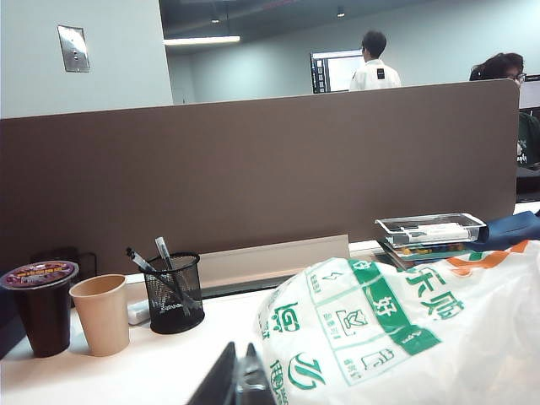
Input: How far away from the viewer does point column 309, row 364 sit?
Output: I'd say 26.4 cm.
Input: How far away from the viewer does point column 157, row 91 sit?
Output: I'd say 225.7 cm.
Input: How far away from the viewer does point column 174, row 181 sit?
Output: I'd say 74.3 cm.
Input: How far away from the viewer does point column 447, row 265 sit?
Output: I'd say 32.7 cm.
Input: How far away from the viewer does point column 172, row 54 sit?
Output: I'd say 515.1 cm.
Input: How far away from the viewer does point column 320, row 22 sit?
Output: I'd say 482.8 cm.
